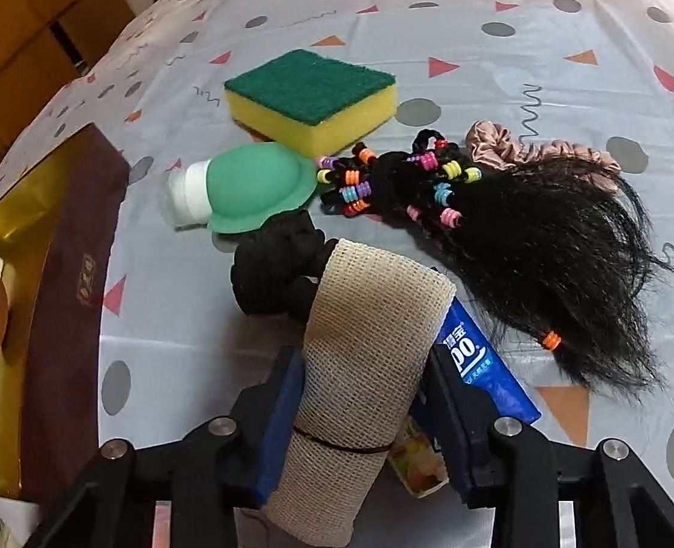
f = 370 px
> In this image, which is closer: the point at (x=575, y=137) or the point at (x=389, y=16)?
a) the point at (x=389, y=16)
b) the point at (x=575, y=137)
b) the point at (x=575, y=137)
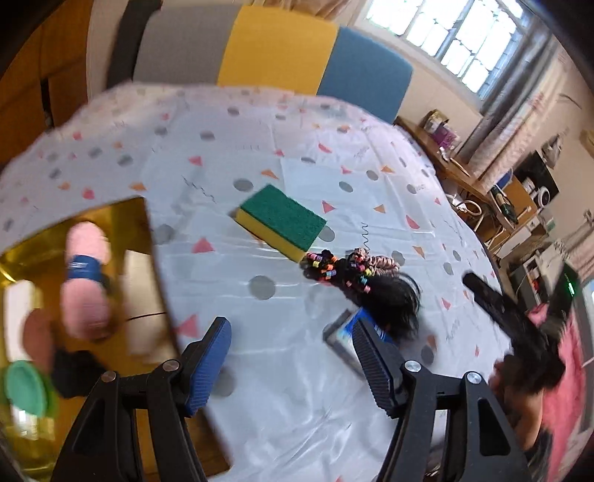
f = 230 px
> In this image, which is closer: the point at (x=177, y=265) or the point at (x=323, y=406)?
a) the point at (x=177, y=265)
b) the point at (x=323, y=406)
b) the point at (x=323, y=406)
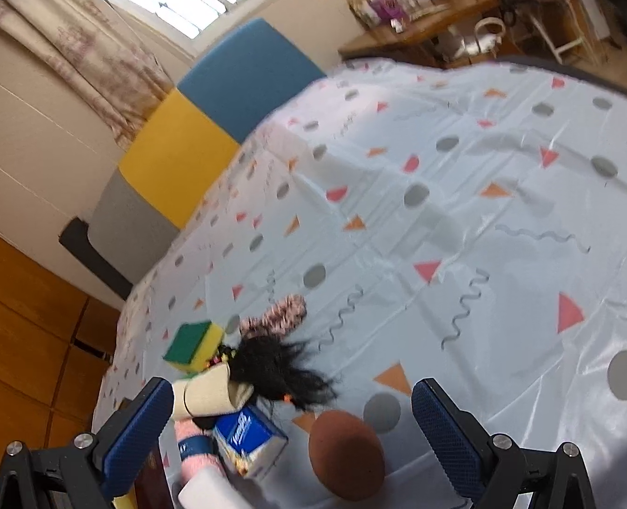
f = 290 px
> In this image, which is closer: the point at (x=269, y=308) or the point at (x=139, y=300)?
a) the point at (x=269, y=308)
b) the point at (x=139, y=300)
a) the point at (x=269, y=308)
